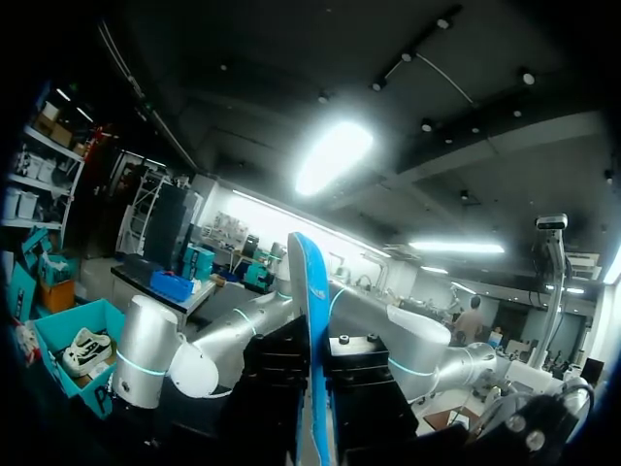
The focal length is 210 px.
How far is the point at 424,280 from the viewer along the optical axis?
181.30 inches

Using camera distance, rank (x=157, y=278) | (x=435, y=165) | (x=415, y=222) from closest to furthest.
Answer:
(x=157, y=278) → (x=435, y=165) → (x=415, y=222)

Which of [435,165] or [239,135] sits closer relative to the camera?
[435,165]

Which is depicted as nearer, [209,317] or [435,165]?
[209,317]

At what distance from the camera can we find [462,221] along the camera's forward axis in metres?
2.800

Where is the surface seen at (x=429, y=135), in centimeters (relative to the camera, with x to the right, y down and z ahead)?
(110.3, -102.0, 161.2)

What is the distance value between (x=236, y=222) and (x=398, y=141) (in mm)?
3279

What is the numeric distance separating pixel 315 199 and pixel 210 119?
2.431 meters

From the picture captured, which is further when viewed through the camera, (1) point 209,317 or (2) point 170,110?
(2) point 170,110

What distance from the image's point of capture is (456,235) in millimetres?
3208

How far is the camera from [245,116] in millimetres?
2165

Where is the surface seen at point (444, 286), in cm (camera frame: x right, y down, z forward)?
(343.7, 128.7, 465.5)

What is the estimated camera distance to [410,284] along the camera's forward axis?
14.934 feet

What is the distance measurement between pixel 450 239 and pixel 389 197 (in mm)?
1528

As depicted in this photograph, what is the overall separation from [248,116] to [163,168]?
2.369m

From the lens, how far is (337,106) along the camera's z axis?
5.621 feet

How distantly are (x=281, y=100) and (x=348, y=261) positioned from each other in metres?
3.476

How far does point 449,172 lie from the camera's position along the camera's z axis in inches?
77.74

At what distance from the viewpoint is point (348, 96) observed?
1.548 meters

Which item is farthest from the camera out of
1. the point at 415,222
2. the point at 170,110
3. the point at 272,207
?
the point at 272,207

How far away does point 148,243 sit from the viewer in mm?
1356

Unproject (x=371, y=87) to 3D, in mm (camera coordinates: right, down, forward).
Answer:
(461, -1296, 1363)

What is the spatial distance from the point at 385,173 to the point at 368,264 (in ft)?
8.373
